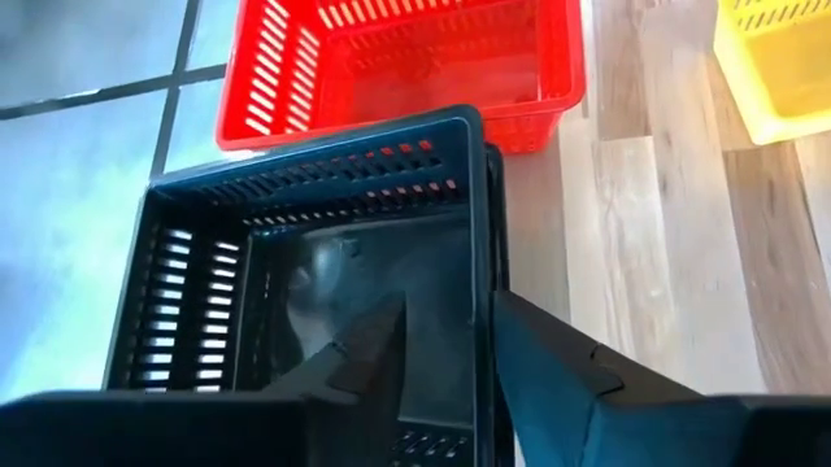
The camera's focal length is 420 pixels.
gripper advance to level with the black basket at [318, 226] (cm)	10
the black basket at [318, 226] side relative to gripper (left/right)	left
